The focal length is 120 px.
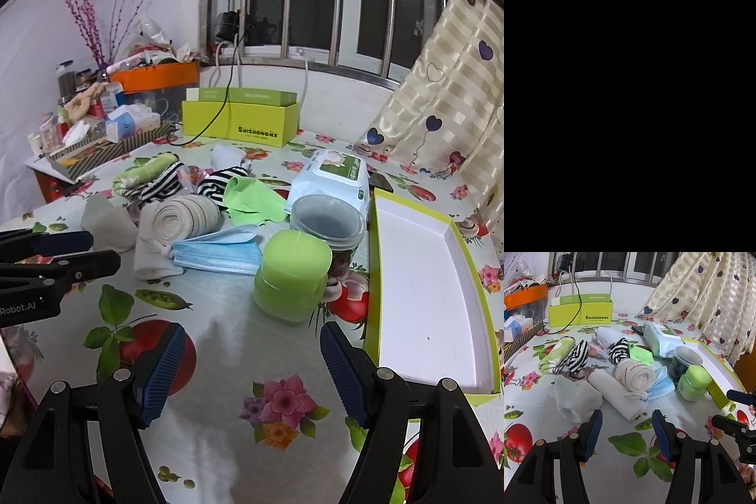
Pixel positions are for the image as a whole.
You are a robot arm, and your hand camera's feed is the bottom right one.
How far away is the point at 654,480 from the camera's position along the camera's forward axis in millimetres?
108

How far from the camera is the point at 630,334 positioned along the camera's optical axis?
0.40 meters

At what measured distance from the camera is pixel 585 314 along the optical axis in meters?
0.41

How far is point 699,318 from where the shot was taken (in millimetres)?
619

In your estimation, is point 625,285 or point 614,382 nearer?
point 614,382

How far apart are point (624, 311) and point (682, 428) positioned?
2.087 feet

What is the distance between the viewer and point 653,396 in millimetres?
184

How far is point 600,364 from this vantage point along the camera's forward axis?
0.835 ft

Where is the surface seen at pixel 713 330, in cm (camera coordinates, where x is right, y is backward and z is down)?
(63.6, -69.0, -36.8)

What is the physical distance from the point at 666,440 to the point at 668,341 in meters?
0.25

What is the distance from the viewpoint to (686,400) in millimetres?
218

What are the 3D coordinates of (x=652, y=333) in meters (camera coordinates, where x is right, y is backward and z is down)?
(0.062, -0.301, -0.120)

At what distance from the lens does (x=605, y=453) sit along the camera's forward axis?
12.9cm

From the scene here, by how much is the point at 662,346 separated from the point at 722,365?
258 millimetres

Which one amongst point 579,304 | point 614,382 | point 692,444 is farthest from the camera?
point 579,304

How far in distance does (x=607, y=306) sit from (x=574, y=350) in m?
0.28

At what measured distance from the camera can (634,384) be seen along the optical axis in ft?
0.56

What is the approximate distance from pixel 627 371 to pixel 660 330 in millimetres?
198

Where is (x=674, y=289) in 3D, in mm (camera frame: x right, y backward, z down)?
(243, -478, -477)

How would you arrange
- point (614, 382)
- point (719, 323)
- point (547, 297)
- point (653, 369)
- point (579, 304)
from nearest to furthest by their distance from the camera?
point (614, 382) < point (653, 369) < point (579, 304) < point (547, 297) < point (719, 323)

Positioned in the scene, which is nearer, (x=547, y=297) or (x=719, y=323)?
(x=547, y=297)

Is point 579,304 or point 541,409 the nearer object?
point 541,409

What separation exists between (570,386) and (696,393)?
8.13 inches
